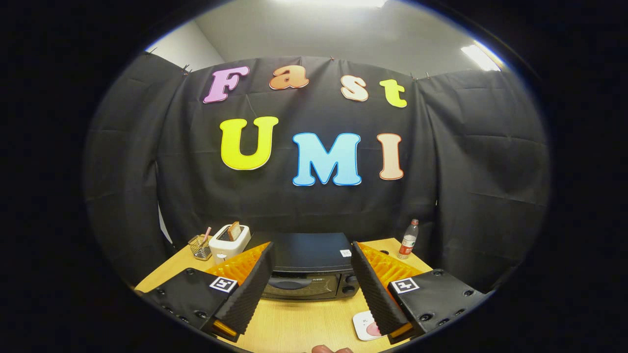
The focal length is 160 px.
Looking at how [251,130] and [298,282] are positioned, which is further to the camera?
[251,130]

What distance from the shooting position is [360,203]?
0.83 m

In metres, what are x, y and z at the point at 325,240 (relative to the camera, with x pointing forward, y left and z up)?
(0.476, -0.023, -0.228)

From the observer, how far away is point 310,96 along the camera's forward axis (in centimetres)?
76.1

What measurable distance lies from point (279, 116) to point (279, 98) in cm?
13.6

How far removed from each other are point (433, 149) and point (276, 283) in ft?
3.65

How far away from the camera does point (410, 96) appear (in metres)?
0.88

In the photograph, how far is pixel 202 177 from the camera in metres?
0.67

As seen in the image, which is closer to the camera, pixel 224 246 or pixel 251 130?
pixel 224 246

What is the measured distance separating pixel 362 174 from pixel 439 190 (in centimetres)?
53.8

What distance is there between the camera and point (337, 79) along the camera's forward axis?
784mm

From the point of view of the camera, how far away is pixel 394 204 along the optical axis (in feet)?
2.83

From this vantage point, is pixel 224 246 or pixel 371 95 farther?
pixel 371 95

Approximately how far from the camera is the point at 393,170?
2.787 feet

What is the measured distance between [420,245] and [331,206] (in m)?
0.70

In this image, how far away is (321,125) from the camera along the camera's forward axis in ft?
2.55

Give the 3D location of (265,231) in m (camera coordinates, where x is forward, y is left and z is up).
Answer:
(0.744, 0.275, -0.306)

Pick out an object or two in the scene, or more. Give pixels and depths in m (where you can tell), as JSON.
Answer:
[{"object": "toaster oven", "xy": [304, 267], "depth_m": 0.323}, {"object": "wooden table", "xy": [294, 324]}]
